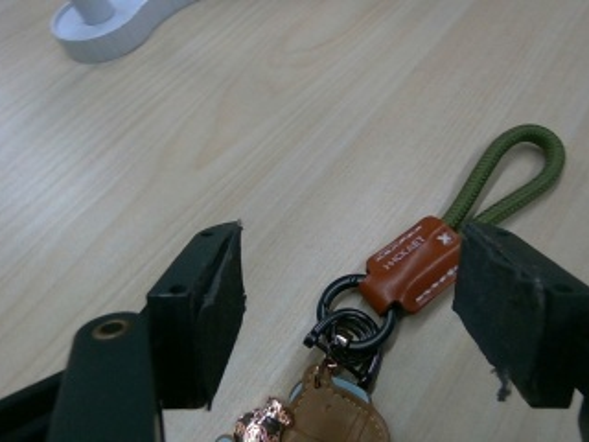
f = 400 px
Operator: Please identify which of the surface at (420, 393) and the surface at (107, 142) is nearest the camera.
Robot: surface at (420, 393)
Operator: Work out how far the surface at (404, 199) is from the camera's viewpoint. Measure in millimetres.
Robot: 161
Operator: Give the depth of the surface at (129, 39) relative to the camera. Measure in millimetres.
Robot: 246
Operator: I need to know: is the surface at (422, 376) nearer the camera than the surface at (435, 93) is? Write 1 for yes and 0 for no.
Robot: 1
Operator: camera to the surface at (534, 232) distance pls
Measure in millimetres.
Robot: 144
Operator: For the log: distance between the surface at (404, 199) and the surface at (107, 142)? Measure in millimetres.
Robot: 150
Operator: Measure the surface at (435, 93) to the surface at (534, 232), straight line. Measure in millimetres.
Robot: 83
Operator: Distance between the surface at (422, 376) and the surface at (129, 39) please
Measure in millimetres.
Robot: 244
